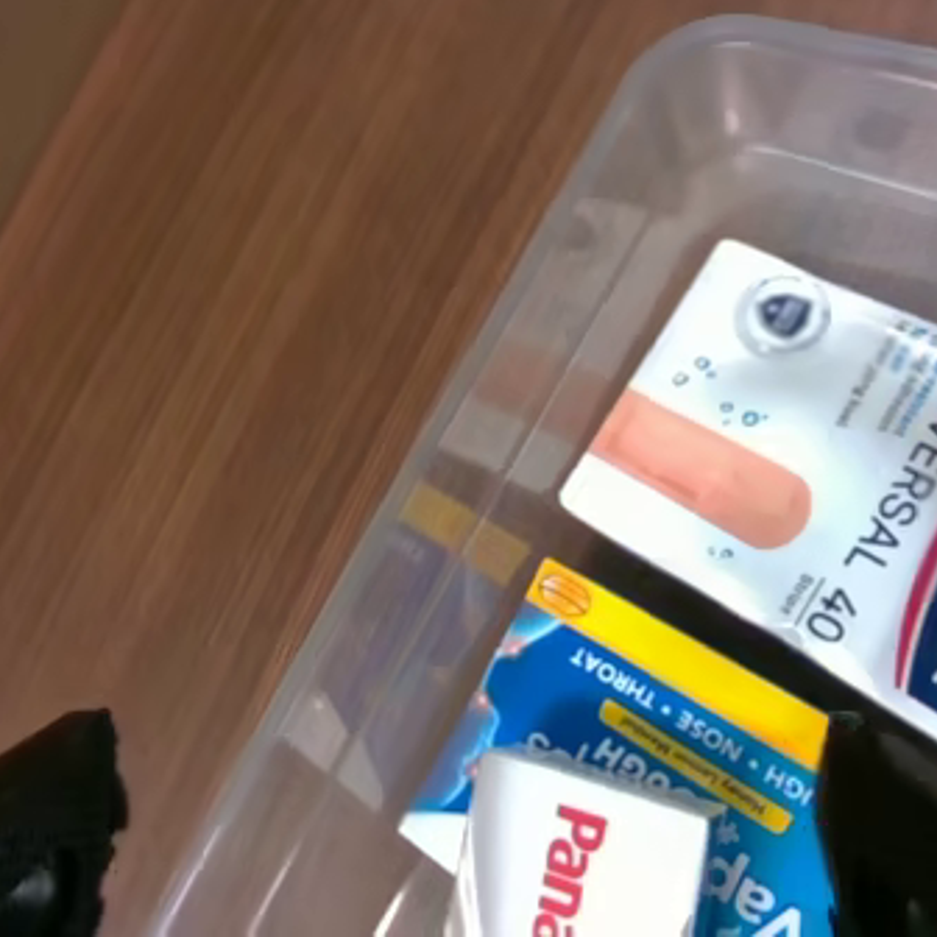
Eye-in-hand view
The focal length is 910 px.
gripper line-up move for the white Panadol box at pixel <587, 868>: Right 2 cm / down 9 cm
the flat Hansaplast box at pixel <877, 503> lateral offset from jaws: Right 9 cm
